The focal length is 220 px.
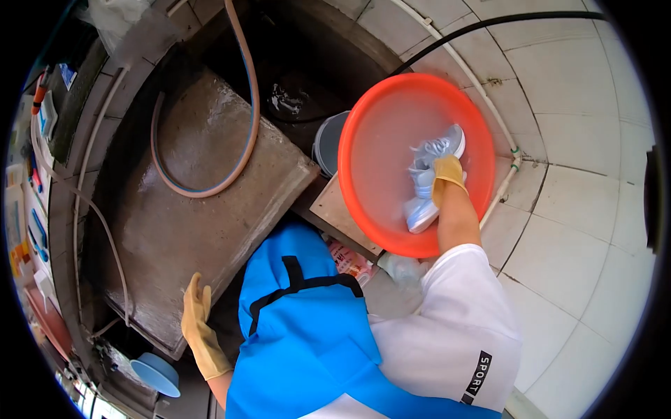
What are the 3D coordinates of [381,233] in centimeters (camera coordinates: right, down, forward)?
(13.1, 9.0, 57.3)

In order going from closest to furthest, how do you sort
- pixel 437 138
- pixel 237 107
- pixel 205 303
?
pixel 205 303 → pixel 237 107 → pixel 437 138

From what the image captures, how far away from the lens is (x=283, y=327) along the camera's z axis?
0.206 metres

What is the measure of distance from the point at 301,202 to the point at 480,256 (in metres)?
0.542

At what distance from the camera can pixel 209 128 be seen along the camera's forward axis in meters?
0.497

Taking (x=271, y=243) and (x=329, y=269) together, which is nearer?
(x=329, y=269)

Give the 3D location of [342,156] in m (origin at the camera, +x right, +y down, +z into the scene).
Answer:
(0.022, -0.103, 0.496)

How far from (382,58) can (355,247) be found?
0.683m

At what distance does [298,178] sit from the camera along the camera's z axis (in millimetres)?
567

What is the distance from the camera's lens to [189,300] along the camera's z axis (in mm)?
370

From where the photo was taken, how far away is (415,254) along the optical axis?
584 mm

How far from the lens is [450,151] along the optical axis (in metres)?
0.588

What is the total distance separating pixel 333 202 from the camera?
0.674 metres

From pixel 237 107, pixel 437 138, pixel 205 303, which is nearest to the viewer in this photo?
pixel 205 303

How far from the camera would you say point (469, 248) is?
0.244m

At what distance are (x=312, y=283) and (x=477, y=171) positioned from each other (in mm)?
631

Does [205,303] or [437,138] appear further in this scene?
[437,138]

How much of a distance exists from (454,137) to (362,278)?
68.0 centimetres

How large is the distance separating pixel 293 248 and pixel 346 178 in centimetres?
21.6

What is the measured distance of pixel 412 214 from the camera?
625 mm

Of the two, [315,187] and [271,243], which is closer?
[271,243]

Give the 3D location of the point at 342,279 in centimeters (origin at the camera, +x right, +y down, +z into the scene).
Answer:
(2.2, 18.5, 48.2)

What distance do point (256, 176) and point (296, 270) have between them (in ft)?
0.925
